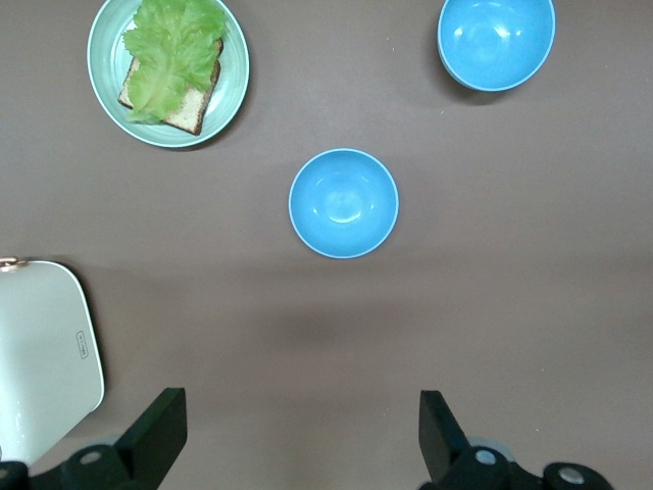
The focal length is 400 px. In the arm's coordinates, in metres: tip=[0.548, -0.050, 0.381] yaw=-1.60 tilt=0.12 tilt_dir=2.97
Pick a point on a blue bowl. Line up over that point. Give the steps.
Blue bowl: at (343, 199)
Spot straight below the gripper: (326, 240)
Error right in the picture ≈ 0.022 m
Error up in the picture ≈ 0.053 m
Picture right, in the arm's axes = (cos(yaw), sin(yaw)) = (cos(-1.60), sin(-1.60)) = (-0.029, -1.000)
Picture up, in the arm's axes = (-sin(yaw), cos(yaw)) = (1.000, -0.029)
Move = error right · picture right + error up · picture up = 0.022 · (-0.029, -1.000) + 0.053 · (1.000, -0.029) = (0.052, -0.024) m
Goal = tip + move = (0.548, -0.050) + (0.052, -0.024) = (0.600, -0.074) m
Distance to move = √(0.052² + (-0.024)²) = 0.057 m
Already lined up (within 0.02 m)? 0.057 ≥ 0.02, so no
